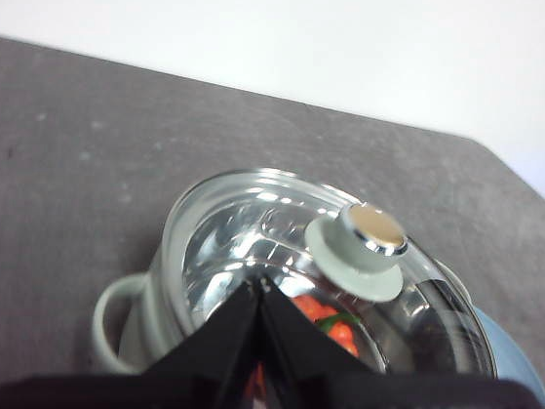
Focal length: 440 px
Operator: sideways move needed to align with the pumpkin at (x=333, y=321)? No need to be exact.
Robot: Right: 0.06 m.
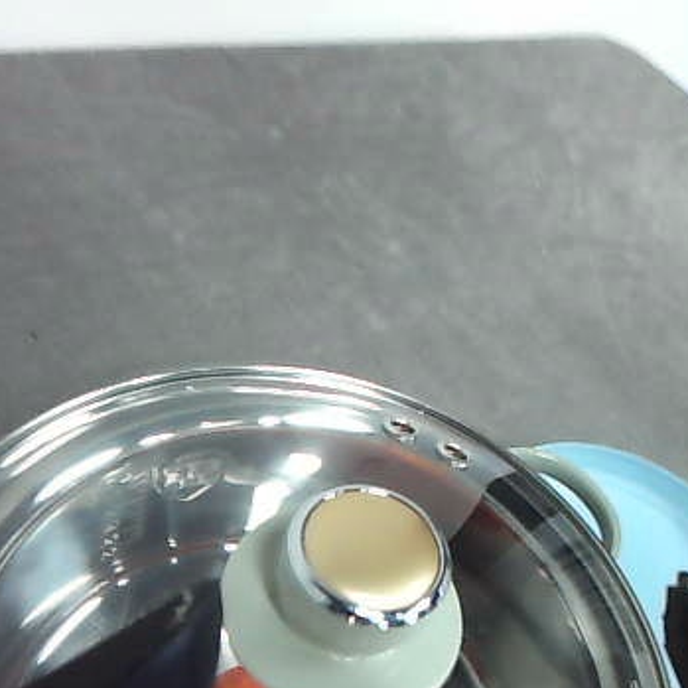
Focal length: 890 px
Operator: sideways move needed to align with the knob at (x=344, y=612)? No need to be exact.
Robot: Left: 0.03 m.
